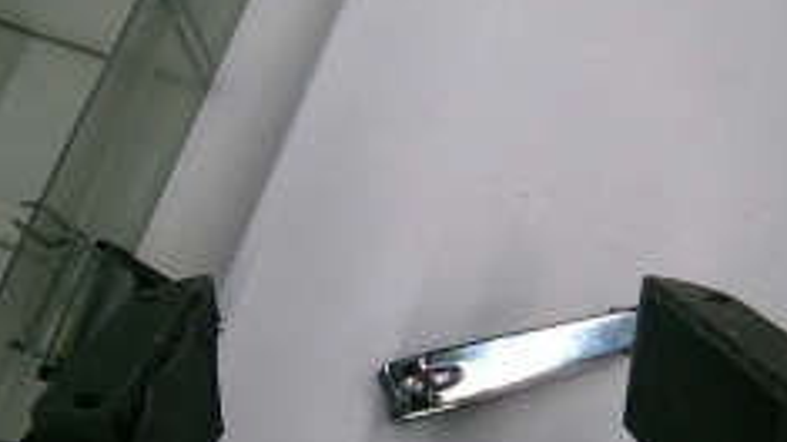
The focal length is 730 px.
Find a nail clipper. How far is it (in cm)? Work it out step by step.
Position in the image: (504, 363)
Opposite edges: (504, 336), (517, 388)
Size in pixels = sqrt((517 - 504)**2 + (388 - 336)**2) = 54 px
Physical size ~ 1.1 cm
Distance = focal length * physical size / size in pixels = 730 * 1.1 / 54 = 14.9 cm
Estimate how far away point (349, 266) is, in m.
0.154
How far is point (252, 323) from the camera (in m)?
0.152
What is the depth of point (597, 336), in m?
0.147
